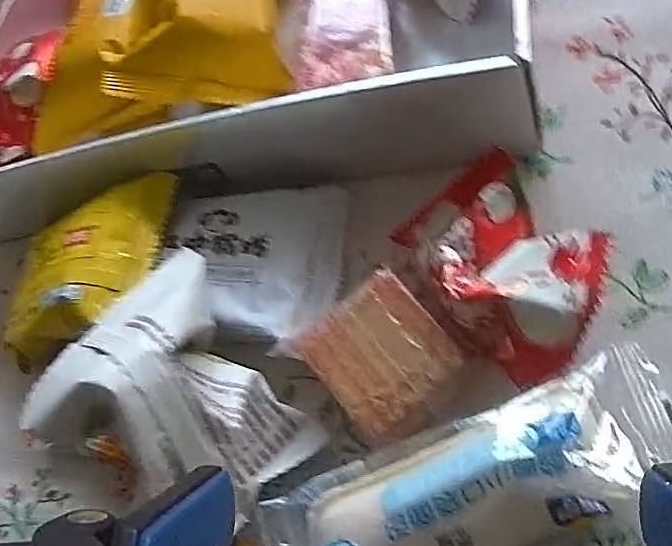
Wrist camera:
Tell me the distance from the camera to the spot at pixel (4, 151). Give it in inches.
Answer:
12.7 inches.
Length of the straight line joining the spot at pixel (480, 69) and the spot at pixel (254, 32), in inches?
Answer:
3.9 inches.
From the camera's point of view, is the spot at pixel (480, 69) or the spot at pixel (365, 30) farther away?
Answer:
The spot at pixel (365, 30).
